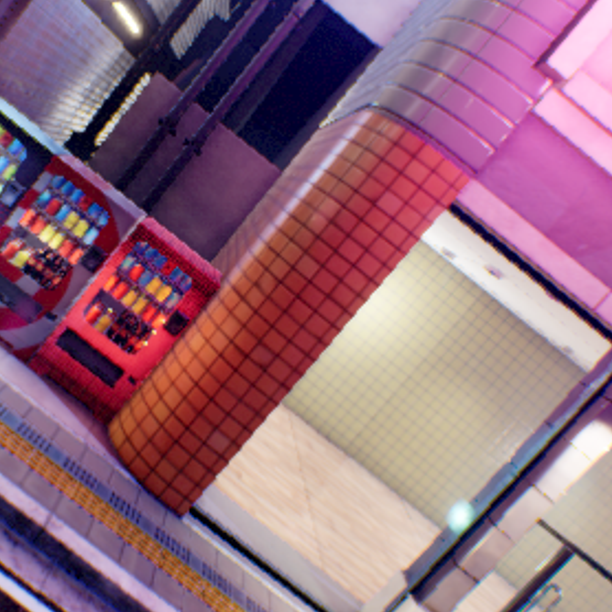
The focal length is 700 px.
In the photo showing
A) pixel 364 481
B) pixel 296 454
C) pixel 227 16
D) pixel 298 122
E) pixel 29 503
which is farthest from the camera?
pixel 227 16

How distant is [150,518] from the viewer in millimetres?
6896

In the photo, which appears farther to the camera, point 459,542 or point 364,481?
point 364,481

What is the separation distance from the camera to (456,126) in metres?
6.89

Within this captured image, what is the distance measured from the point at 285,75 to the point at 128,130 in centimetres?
568

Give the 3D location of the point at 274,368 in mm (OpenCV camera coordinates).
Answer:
(-369, 605, 7148)

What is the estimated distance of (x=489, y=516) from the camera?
7.91 meters

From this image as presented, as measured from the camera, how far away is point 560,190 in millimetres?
7159

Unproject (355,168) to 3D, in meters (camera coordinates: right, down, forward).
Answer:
(0.44, -1.39, 7.09)

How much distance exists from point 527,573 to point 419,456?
3459 mm

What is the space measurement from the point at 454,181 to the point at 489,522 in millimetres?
3546

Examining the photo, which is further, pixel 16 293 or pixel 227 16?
pixel 227 16

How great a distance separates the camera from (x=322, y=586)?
868cm

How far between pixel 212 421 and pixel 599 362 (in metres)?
4.19

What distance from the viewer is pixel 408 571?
8.41m

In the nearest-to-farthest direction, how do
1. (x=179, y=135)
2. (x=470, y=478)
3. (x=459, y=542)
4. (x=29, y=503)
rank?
(x=29, y=503) → (x=459, y=542) → (x=179, y=135) → (x=470, y=478)

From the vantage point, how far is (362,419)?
15.3 meters

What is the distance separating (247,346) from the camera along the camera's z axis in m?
7.14

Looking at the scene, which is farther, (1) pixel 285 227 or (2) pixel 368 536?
(2) pixel 368 536

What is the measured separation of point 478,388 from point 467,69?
9630 mm

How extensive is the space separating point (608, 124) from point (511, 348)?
29.4 ft

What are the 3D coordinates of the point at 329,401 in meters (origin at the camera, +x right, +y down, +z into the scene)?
(0.36, 1.95, 15.20)

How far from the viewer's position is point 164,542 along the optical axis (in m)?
6.71
